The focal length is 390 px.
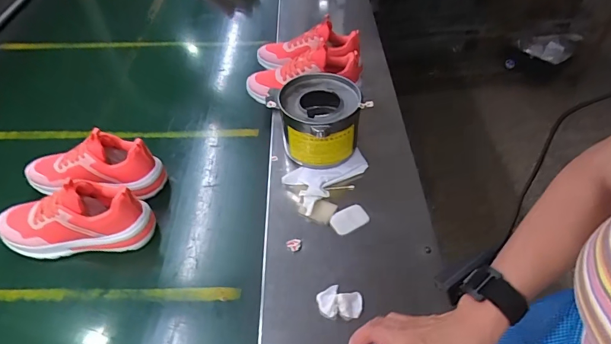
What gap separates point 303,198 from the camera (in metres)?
0.653

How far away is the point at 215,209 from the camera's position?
70.2 cm

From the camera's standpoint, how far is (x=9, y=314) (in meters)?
0.586

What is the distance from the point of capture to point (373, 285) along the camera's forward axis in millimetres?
569

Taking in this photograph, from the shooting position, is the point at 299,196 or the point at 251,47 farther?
the point at 251,47

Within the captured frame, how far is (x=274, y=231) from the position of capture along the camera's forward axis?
62.8cm

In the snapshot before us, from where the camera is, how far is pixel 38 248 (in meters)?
0.623

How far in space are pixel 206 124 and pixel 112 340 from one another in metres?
0.432

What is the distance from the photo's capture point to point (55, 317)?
576mm

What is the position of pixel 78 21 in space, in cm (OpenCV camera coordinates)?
(-77.0, -51.3, 137.1)

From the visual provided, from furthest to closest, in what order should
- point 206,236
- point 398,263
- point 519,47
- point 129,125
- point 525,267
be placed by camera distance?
point 519,47, point 129,125, point 206,236, point 398,263, point 525,267

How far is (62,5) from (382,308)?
1.329 metres

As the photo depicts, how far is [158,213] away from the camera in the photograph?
70.3 cm

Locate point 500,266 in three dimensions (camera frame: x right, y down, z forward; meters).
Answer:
(0.191, 0.092, 0.376)

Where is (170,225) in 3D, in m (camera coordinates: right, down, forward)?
(-0.229, 0.091, 0.681)

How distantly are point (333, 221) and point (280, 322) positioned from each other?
0.579 ft

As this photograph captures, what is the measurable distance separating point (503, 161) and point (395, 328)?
4.764ft

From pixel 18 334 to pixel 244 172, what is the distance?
421 mm

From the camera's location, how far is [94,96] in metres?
1.296

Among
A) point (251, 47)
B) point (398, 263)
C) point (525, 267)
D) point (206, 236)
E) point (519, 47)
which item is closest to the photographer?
point (525, 267)

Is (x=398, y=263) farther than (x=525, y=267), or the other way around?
(x=398, y=263)

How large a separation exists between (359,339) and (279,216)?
0.879 ft

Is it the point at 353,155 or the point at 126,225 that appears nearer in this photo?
the point at 126,225
